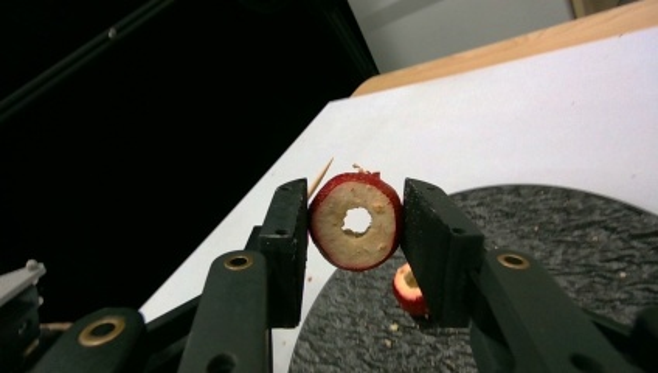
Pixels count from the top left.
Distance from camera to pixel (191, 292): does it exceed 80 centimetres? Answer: Nope.
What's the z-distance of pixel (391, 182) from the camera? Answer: Approximately 32.1 centimetres.
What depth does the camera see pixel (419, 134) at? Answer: Approximately 35.4 centimetres.
